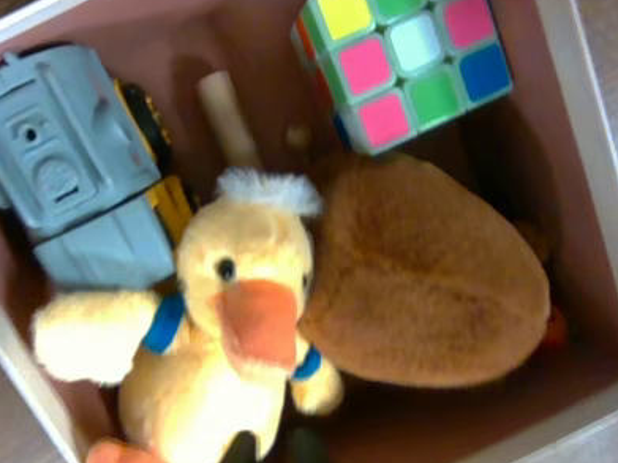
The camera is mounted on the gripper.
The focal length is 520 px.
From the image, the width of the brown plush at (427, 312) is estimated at 76 millimeters.
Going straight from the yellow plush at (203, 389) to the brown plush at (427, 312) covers 80 millimeters.
